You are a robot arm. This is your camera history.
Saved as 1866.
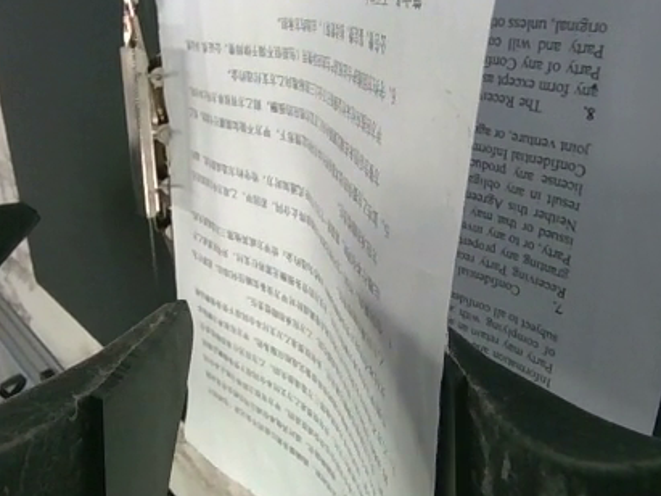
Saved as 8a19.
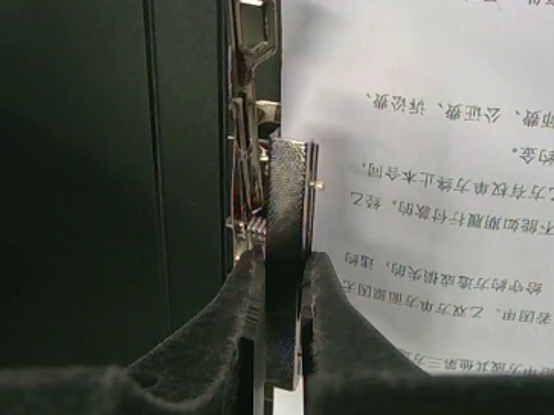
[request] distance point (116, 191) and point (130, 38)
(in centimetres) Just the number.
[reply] 4.5
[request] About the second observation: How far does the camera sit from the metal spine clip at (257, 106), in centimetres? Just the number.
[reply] 14.9
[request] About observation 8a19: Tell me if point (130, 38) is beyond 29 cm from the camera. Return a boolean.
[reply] false
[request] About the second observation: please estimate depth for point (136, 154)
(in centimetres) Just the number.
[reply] 16.9
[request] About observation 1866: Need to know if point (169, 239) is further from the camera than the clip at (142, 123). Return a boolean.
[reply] true
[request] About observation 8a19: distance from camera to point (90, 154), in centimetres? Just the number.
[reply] 17.4
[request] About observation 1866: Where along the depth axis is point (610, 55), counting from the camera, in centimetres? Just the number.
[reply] 12.9
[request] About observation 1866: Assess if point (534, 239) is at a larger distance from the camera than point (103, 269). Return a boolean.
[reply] false
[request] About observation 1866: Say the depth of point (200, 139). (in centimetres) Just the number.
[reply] 25.3
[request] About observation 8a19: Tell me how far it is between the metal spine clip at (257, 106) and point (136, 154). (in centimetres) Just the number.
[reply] 4.1
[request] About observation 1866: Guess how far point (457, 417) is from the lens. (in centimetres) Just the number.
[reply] 9.4
